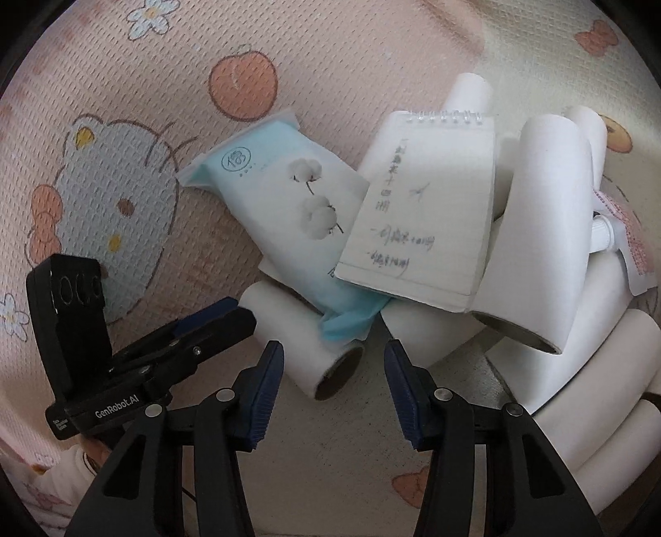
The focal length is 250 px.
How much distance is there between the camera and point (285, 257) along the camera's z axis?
179 mm

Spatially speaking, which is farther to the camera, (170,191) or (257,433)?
(170,191)

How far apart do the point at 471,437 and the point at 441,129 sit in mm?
191

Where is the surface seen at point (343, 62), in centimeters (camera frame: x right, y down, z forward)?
(1.2, -23.4, 20.0)

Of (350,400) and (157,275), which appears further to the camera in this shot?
(157,275)

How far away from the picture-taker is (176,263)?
218 mm

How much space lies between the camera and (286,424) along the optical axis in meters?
0.193

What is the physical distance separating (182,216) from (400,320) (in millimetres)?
209

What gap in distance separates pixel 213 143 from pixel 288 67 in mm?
110

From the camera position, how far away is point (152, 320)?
0.221 m

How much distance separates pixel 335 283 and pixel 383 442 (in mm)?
118

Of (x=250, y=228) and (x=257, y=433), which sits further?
(x=250, y=228)

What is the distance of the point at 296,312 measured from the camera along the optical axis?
191mm

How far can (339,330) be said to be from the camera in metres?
0.166

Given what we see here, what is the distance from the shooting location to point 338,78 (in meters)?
0.208

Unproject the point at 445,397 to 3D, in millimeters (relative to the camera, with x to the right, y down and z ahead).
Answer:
(39, 41, 74)

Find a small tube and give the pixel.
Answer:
[607,235]

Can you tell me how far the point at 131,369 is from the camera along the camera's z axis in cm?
10.7
